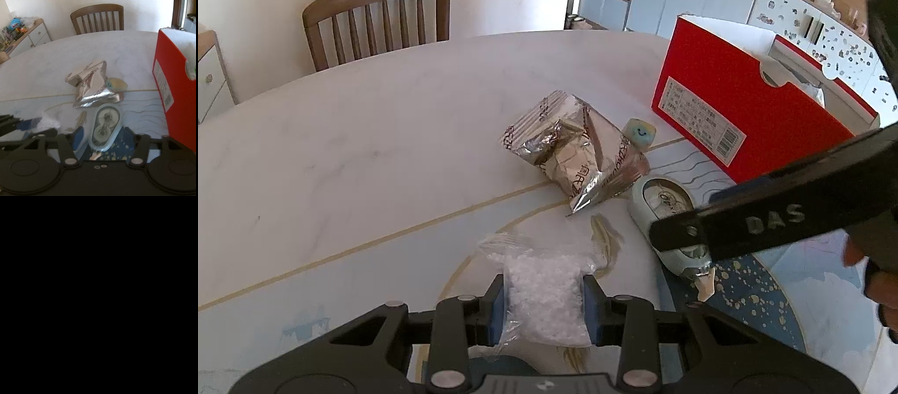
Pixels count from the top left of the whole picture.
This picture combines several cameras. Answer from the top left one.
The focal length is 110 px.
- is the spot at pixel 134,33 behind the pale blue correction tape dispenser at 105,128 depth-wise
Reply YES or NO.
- YES.
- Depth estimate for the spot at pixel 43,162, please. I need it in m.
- 0.050 m.
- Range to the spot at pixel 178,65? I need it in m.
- 0.115 m.
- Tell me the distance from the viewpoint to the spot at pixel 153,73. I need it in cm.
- 22.2 cm.
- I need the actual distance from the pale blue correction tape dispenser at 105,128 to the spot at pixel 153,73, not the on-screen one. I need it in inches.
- 6.6 in.
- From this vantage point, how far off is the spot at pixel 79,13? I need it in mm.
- 748 mm.
